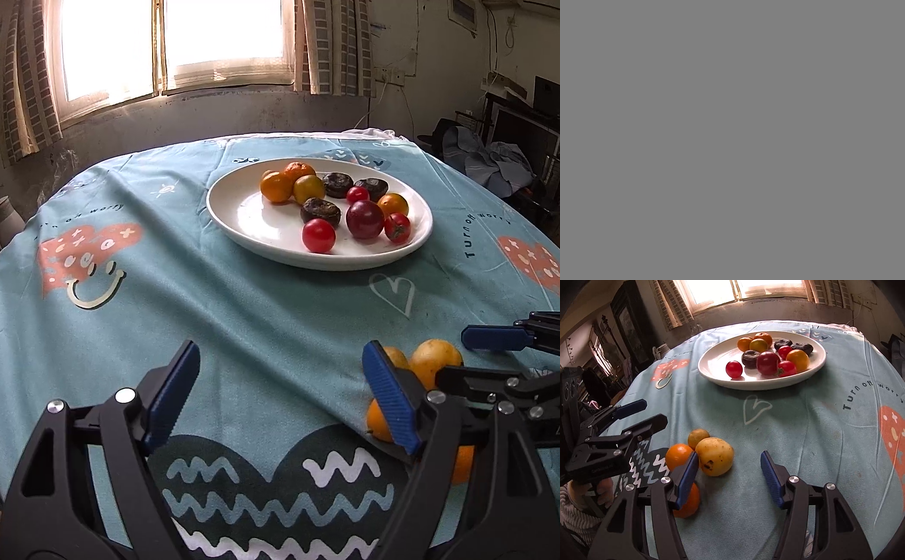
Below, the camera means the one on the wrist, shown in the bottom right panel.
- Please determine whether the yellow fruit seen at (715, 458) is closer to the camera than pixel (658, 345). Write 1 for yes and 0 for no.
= 1
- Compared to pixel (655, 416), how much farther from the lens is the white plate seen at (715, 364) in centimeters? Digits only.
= 14.6
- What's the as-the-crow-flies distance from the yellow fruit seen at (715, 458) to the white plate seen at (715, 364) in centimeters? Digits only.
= 22.3
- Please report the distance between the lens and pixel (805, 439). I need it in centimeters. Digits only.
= 12.3
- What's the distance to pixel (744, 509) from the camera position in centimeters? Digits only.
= 9.7
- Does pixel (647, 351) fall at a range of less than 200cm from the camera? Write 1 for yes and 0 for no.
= 1
